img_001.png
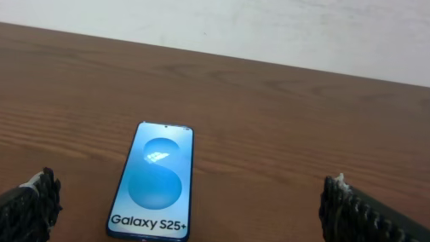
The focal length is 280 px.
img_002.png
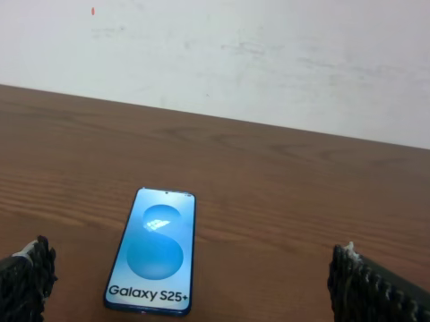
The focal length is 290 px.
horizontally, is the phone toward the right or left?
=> Left
